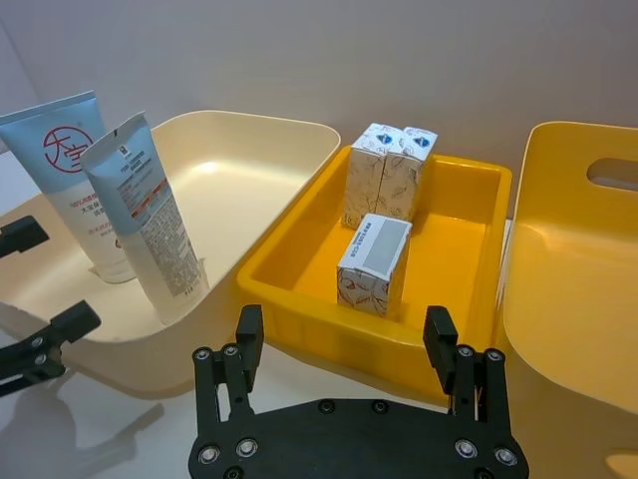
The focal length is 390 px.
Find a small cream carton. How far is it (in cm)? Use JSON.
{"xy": [371, 269], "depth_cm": 24.4}
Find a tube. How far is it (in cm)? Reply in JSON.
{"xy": [47, 137], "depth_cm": 31.1}
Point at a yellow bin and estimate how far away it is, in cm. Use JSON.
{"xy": [289, 274], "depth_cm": 36.1}
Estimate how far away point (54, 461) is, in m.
0.27
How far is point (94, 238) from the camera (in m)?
0.36
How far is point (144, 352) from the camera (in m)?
0.26
